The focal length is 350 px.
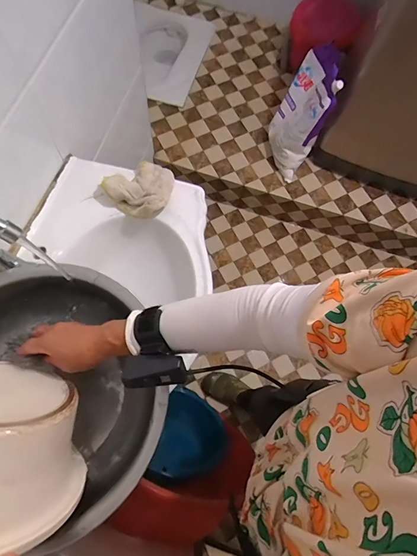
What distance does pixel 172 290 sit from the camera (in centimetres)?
78.5

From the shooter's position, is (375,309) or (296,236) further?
(296,236)

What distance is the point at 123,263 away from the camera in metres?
0.78

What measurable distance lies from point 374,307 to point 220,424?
1050mm

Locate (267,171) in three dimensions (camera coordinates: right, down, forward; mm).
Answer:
(239, -434, 1412)

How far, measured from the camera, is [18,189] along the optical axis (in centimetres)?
68.2

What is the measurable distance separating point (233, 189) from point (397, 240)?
0.69m

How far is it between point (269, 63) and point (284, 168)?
0.56 m

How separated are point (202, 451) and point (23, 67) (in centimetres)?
103.6

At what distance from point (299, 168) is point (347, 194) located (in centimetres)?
21.5

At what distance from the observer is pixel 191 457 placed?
1.02m

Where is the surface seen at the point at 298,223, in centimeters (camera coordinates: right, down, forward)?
(39.2, -23.7, 151.9)

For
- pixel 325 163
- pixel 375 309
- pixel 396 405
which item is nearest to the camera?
pixel 396 405

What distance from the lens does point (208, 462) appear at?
3.395 feet

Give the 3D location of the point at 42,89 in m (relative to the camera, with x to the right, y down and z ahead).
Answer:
(-0.464, -0.527, 0.975)

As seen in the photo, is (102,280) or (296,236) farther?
(296,236)

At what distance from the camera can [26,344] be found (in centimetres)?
48.8

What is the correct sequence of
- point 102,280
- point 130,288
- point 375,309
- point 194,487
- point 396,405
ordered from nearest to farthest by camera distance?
point 396,405, point 375,309, point 102,280, point 130,288, point 194,487

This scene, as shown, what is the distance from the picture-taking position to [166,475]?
934 mm

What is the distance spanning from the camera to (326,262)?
1478 millimetres

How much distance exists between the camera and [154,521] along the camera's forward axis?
2.796ft

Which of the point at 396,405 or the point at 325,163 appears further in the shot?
the point at 325,163

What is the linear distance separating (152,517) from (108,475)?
0.42 m
